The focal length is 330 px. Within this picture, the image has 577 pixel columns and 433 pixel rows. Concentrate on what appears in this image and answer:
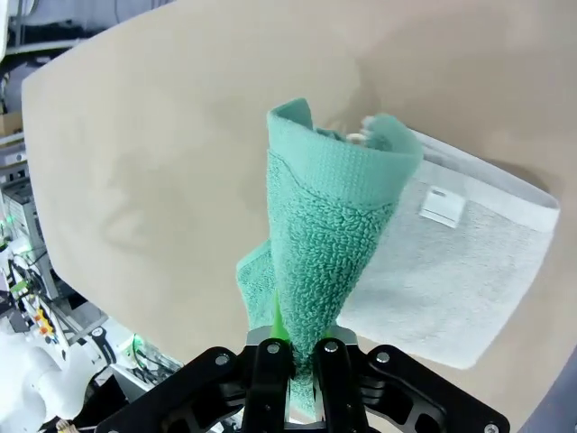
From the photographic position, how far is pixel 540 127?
19.4cm

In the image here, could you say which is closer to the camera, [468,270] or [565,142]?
[565,142]

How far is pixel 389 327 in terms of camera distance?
318mm

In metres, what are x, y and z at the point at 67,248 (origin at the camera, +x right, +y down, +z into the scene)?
(-0.570, 0.072, 0.702)

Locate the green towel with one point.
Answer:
[321,244]

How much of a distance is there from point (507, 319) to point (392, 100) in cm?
22.6

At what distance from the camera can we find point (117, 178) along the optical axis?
47.3 centimetres

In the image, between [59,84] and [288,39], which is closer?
[288,39]

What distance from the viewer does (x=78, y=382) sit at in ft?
2.30

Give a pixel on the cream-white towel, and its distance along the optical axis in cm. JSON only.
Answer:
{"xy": [450, 262], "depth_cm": 26.7}

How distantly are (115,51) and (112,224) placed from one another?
296 mm

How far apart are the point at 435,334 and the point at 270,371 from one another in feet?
0.85

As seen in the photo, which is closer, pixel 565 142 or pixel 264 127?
pixel 565 142

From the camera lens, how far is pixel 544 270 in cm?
22.3

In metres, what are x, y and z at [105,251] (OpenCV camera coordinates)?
(-0.363, 0.061, 0.576)

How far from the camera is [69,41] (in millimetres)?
1775

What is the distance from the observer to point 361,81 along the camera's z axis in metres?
0.26

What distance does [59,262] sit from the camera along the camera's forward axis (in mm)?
779

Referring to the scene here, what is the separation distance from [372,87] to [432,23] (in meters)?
0.08
